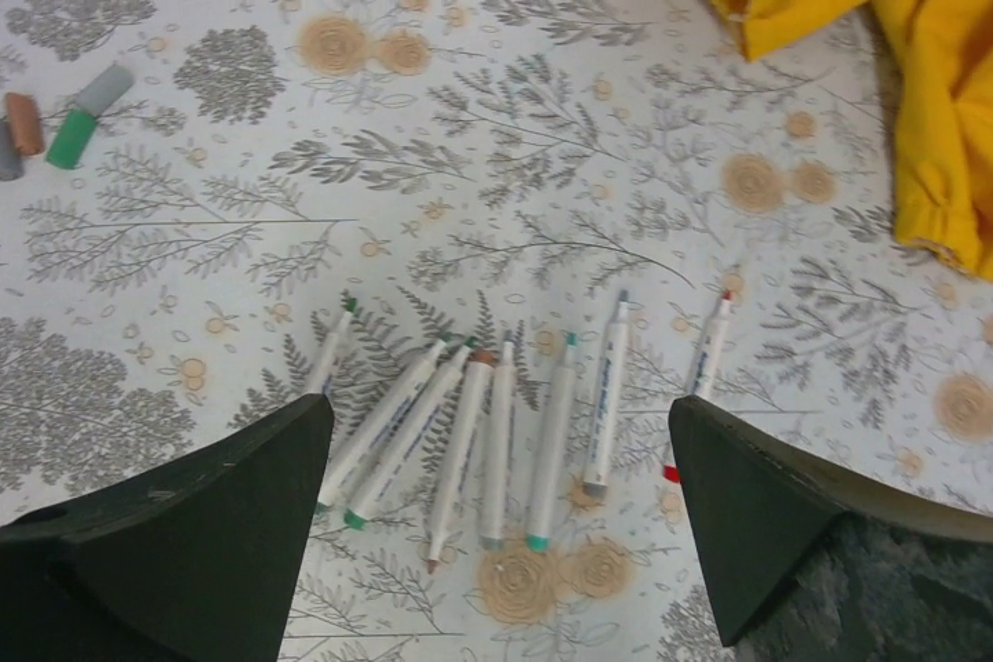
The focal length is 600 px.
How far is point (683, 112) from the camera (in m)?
0.366
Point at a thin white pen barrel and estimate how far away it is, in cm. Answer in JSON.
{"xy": [491, 531], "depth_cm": 29.3}
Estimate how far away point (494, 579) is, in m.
0.298
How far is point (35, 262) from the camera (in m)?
0.301
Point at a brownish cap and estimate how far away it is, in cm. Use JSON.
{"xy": [21, 104], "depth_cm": 30.9}
